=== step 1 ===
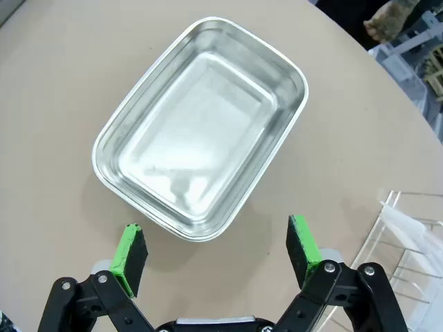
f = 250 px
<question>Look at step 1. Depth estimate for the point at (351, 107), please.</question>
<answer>29.7 cm</answer>
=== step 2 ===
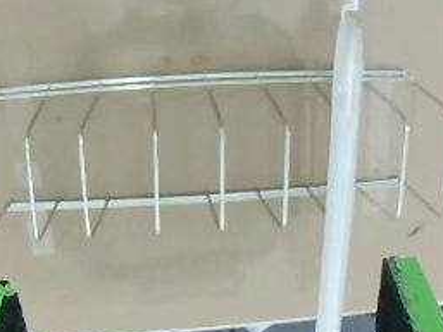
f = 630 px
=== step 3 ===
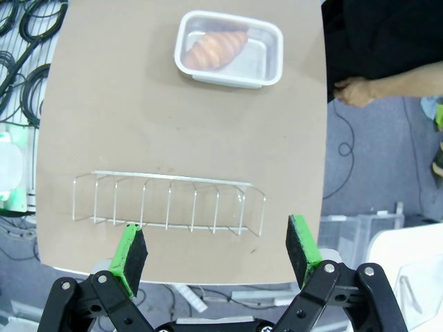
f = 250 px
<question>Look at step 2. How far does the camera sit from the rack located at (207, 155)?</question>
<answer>45.8 cm</answer>
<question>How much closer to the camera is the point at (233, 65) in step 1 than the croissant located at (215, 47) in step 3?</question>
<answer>12.8 cm</answer>
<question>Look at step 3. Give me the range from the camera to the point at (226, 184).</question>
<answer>47.0 cm</answer>
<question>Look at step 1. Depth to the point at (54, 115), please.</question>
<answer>22.3 cm</answer>
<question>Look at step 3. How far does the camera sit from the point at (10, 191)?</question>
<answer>51.3 cm</answer>
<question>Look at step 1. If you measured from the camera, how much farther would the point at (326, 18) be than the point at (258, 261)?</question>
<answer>6.5 cm</answer>
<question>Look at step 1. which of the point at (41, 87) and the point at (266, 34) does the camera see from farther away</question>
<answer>the point at (266, 34)</answer>
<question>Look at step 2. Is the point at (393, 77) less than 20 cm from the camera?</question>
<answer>no</answer>
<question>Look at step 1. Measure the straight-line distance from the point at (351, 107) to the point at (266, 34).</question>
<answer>14.6 cm</answer>
